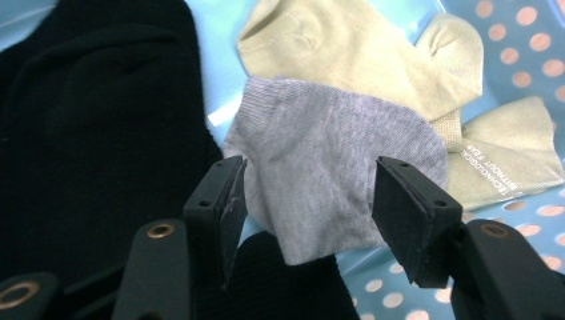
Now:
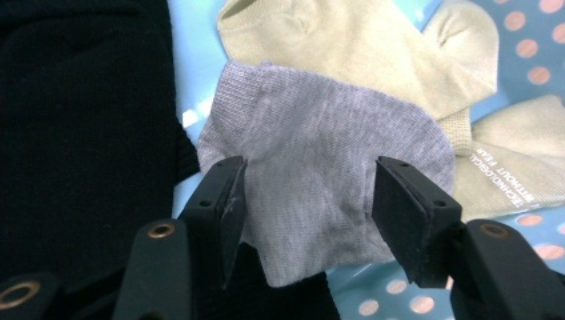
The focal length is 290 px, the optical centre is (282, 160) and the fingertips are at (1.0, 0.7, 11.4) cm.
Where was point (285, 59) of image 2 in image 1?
[295, 72]
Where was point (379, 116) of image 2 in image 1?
[377, 119]
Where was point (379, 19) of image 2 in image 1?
[376, 35]
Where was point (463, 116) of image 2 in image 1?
[453, 117]
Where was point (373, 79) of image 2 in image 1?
[372, 87]
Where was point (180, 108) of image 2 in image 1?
[207, 114]
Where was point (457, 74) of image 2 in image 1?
[446, 80]
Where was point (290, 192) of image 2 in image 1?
[303, 184]
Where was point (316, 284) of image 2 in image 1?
[328, 266]
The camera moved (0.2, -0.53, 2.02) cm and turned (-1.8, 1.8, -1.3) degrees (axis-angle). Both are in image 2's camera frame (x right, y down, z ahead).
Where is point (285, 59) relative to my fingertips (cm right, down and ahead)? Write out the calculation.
In image 1: (295, 72)
Lens distortion: small
With the camera's turn undone = (295, 72) rotated by (1.8, -1.8, 1.3) degrees = (288, 62)
Disparity in x = 288 − 285 = 3 px, too small to triangulate
Estimated depth ≈ 13.0 cm
Right of the camera = (x − centre x) × depth ÷ focal length = (285 − 282) × 13.0 ÷ 290 = 0.1 cm
Down from the camera = (y − centre y) × depth ÷ focal length = (59 − 160) × 13.0 ÷ 290 = -4.5 cm
Offset = (right, down, depth) − fingertips = (0.1, -4.5, 13.0) − (1.0, 0.7, 11.4) = (-0.9, -5.2, 1.6) cm
Between the fingers? no
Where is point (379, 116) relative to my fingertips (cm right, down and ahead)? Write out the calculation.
In image 1: (377, 119)
Lens distortion: small, but the shift is too small to rely on once the turn is undone
Estimated depth ≈ 11.9 cm
Right of the camera = (x − centre x) × depth ÷ focal length = (379 − 282) × 11.9 ÷ 290 = 4.0 cm
Down from the camera = (y − centre y) × depth ÷ focal length = (116 − 160) × 11.9 ÷ 290 = -1.8 cm
Offset = (right, down, depth) − fingertips = (4.0, -1.8, 11.9) − (1.0, 0.7, 11.4) = (3.0, -2.5, 0.5) cm
Between the fingers? no
